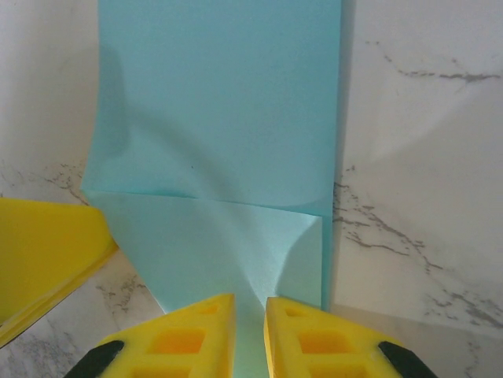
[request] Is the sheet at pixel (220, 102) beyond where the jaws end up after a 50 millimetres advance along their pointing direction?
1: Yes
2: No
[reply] 2: No
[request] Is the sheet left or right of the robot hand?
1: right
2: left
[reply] 2: left
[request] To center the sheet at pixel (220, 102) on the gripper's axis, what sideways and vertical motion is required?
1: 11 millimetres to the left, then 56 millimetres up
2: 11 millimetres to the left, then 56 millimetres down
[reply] 1: 11 millimetres to the left, then 56 millimetres up
